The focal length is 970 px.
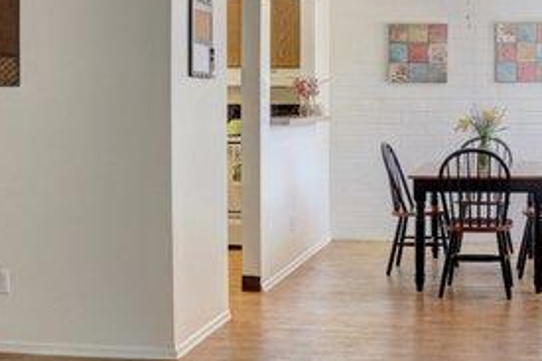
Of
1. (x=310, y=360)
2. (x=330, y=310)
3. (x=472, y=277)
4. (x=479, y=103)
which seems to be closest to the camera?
(x=310, y=360)

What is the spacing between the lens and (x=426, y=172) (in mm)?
6672

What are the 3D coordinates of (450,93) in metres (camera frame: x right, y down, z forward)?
(1.60, -0.77, 8.50)

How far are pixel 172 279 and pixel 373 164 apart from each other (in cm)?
416

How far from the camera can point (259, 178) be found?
641cm

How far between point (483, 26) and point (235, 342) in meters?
4.47

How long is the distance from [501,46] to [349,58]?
1358mm

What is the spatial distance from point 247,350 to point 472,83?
4.36 m

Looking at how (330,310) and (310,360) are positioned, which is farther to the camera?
(330,310)

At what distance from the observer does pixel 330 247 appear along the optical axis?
8324 millimetres

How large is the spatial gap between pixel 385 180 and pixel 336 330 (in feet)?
11.5

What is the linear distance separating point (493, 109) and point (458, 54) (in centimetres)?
65

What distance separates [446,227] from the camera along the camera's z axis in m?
6.42

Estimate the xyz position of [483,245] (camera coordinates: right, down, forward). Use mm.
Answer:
(1872, 574, 8386)

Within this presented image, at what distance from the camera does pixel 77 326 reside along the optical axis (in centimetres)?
495

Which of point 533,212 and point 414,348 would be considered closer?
point 414,348

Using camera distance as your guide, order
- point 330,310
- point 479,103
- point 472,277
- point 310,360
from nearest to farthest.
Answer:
point 310,360 → point 330,310 → point 472,277 → point 479,103

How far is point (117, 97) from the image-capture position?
4794 mm

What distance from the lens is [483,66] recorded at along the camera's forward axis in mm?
8411

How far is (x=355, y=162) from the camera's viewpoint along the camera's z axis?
8.68m

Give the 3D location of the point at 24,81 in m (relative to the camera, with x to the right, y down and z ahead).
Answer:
(-1.22, -0.50, 4.95)

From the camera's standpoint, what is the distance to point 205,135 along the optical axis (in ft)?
17.2

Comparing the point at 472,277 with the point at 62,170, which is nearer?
the point at 62,170
